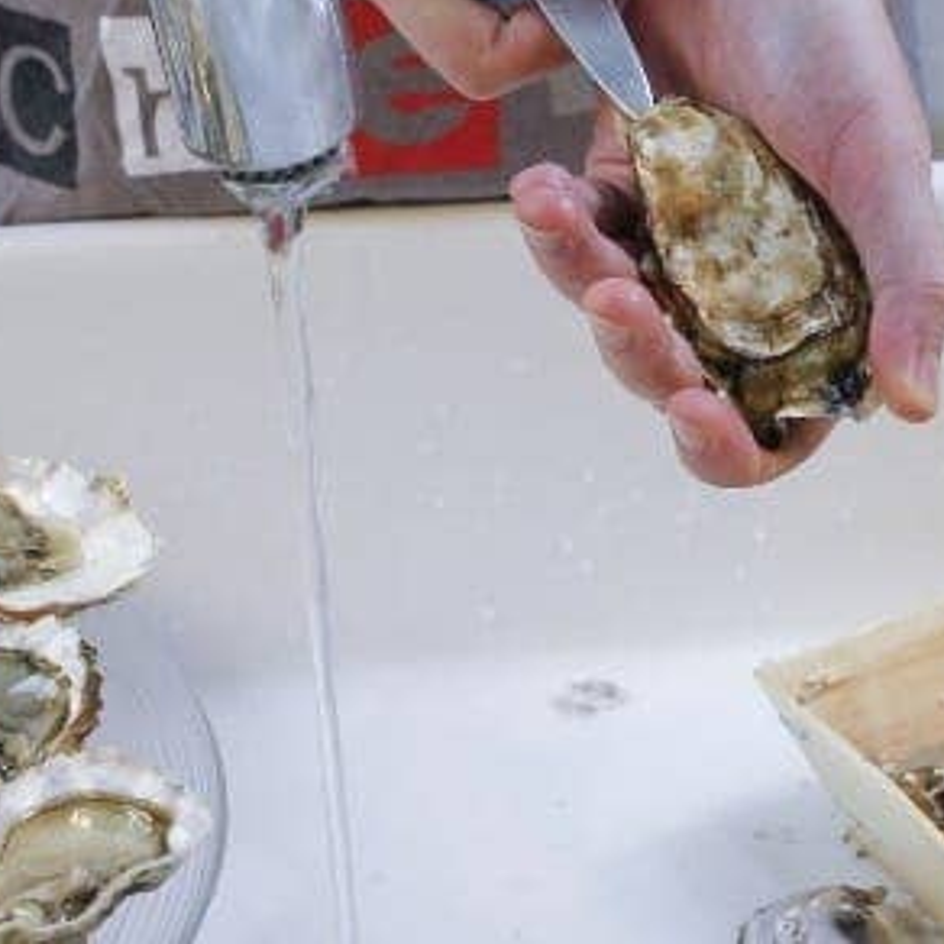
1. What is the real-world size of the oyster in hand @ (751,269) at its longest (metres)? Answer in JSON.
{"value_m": 0.094}
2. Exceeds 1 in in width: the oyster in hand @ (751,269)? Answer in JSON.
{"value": true}
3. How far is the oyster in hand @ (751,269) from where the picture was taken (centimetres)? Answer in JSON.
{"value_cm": 102.8}
